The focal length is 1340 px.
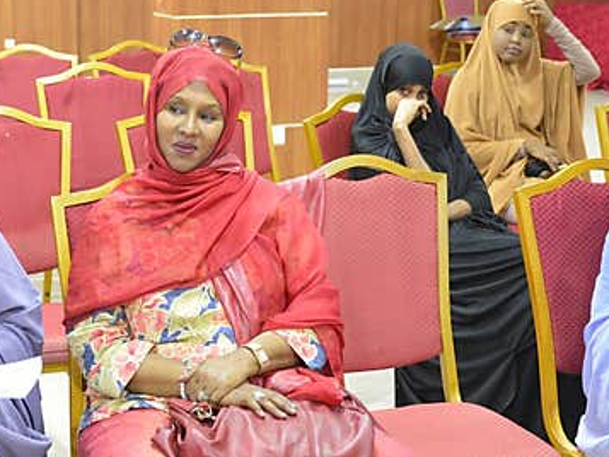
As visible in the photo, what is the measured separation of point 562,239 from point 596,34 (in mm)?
10409

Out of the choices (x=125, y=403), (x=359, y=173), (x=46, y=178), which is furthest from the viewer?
(x=46, y=178)

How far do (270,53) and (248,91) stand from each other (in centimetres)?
274

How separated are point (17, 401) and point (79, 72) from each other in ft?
9.87

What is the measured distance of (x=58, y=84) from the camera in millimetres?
4630

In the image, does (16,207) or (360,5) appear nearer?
(16,207)

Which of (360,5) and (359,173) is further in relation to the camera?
(360,5)

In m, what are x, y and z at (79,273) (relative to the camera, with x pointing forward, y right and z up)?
(2.55, -0.43, -0.09)

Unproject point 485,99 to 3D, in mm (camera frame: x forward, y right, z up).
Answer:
(4514, 581, 417)

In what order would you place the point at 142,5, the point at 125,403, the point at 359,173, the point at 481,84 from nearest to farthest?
the point at 125,403 → the point at 359,173 → the point at 481,84 → the point at 142,5

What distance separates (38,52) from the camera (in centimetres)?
556

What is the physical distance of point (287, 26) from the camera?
7.47 m

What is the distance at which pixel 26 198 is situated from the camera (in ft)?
12.0

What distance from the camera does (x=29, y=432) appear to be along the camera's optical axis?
2354mm

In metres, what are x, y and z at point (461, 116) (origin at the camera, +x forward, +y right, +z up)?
(4.53, 0.51, 0.36)

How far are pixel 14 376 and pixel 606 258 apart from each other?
3.78ft

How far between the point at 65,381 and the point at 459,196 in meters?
1.46

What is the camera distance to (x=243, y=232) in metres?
2.56

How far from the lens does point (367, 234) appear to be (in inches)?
112

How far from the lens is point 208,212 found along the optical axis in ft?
8.44

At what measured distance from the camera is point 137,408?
242cm

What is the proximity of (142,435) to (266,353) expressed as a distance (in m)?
0.28

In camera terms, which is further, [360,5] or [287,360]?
[360,5]
